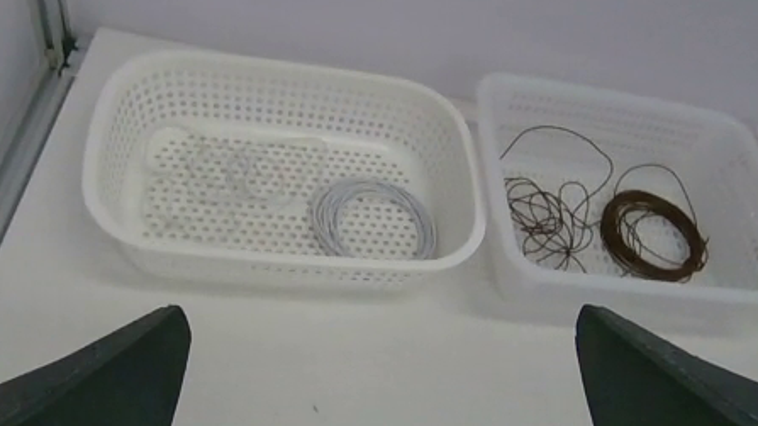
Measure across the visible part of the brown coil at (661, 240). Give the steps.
True span ≈ 13.0 cm
Endpoints: (600, 220), (705, 255)
Span in pixels = √((705 - 600)² + (255 - 220)²) = 111 px
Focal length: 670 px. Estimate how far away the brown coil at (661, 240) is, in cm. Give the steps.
Distance from the camera = focal length × true span / span in pixels = 670 × 13.0 / 111 = 78.5 cm
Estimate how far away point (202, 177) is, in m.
0.68
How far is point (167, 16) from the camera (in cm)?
74.9
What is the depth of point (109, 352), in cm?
11.4
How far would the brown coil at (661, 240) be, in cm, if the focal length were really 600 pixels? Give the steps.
Distance from the camera = focal length × true span / span in pixels = 600 × 13.0 / 111 = 70.3 cm
